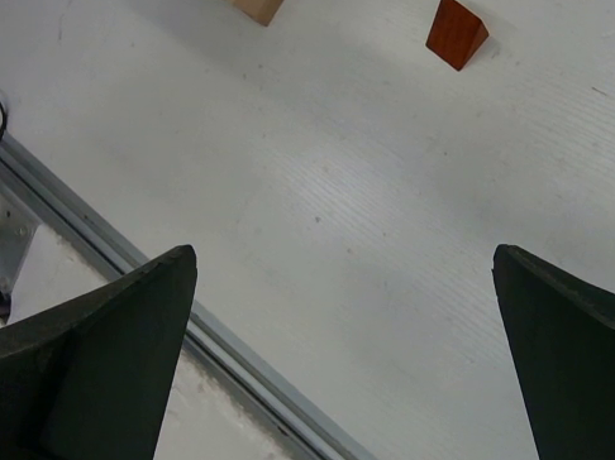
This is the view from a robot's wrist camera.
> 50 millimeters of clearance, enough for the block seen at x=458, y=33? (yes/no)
Yes
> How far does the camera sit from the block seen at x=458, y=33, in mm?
Approximately 291 millimeters.
